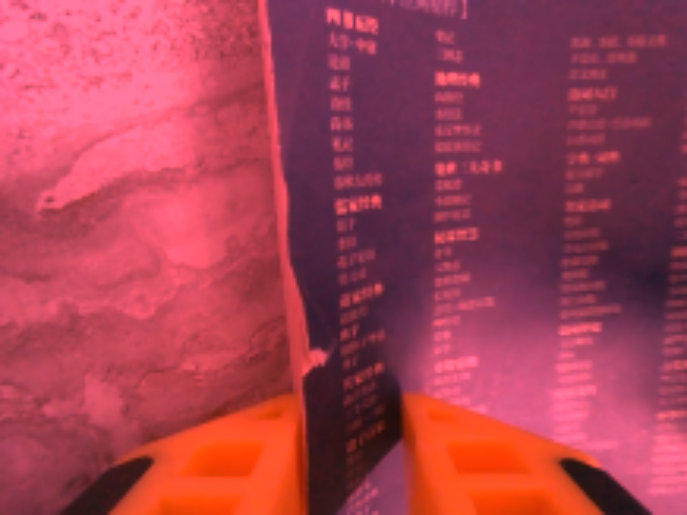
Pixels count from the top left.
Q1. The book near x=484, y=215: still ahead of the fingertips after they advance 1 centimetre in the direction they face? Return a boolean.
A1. true

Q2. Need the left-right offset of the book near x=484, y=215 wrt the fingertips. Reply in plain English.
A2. Maybe 3 centimetres to the right.

